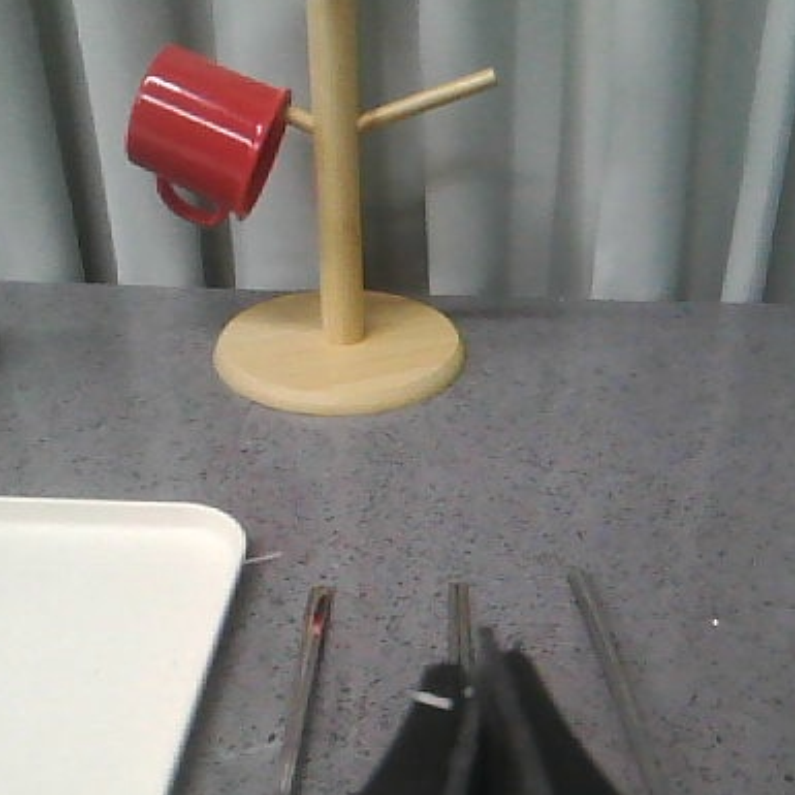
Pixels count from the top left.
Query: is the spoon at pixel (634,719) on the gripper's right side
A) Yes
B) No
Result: A
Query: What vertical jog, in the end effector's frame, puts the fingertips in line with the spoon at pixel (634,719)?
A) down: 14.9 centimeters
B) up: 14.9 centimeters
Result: A
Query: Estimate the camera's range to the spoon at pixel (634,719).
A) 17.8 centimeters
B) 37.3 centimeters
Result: B
